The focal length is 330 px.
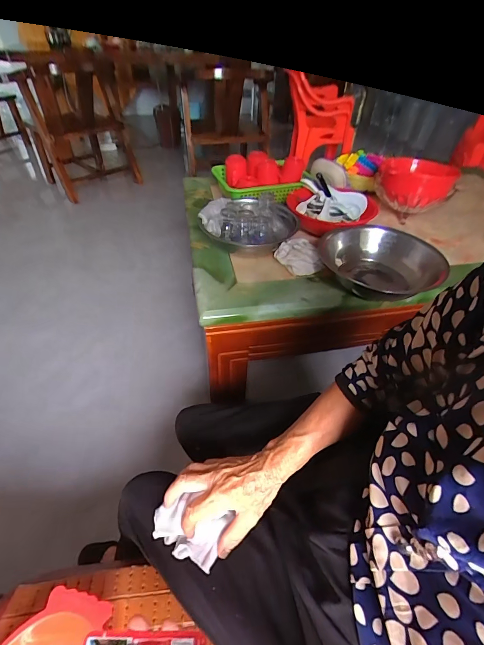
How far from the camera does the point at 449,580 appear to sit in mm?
219

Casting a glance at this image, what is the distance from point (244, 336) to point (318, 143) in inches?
85.60

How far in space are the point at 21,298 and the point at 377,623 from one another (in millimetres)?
1580

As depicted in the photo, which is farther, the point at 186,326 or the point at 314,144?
the point at 314,144

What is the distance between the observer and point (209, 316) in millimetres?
696

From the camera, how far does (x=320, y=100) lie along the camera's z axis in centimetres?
238.6

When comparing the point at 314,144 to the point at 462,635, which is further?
the point at 314,144

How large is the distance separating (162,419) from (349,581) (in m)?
0.807

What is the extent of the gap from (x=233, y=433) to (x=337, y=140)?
259.2cm

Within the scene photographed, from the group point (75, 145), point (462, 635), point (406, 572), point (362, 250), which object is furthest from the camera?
point (75, 145)

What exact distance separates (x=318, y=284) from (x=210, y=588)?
0.607 meters

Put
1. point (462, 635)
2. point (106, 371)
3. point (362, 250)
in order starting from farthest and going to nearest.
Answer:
point (106, 371)
point (362, 250)
point (462, 635)

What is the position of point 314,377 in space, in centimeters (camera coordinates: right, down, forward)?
(24.2, 18.4, 110.3)

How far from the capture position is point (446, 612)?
8.44 inches

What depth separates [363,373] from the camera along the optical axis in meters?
0.394

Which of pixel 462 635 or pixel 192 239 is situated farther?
pixel 192 239

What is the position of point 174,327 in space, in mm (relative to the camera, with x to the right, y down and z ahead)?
(-262, 20, 1272)

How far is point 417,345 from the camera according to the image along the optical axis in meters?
0.330

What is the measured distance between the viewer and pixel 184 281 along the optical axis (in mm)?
1436

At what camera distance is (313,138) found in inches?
90.88

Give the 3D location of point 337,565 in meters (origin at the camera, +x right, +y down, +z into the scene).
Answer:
(0.089, 0.225, 0.305)

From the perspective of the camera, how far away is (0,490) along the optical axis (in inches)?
33.98

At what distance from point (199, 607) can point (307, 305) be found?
54.2 cm
